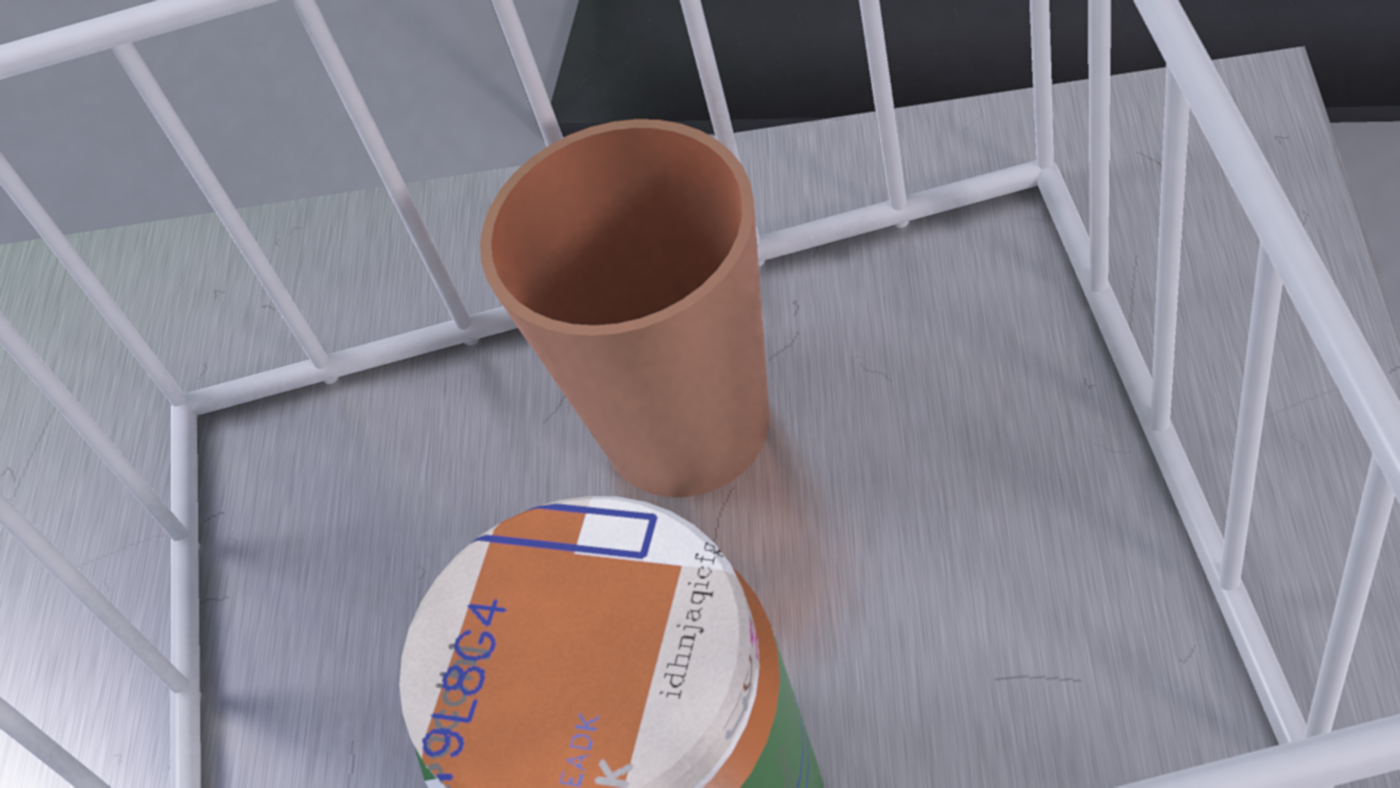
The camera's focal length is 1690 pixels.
depth order the cup at x=630, y=259 vs the point at x=482, y=205 - farther:
The point at x=482, y=205.
the point at x=1046, y=689 to the cup at x=630, y=259 dist:
16.5 cm.
lens-to-point at x=1046, y=689 distance:
43.6 cm.
depth at the point at x=1334, y=364:
29.8 cm.
viewer distance to the point at x=647, y=112:
147.0 cm.
the point at x=653, y=561 z distance from camera:
36.0 cm.
estimated depth of the point at x=880, y=178:
54.6 cm.
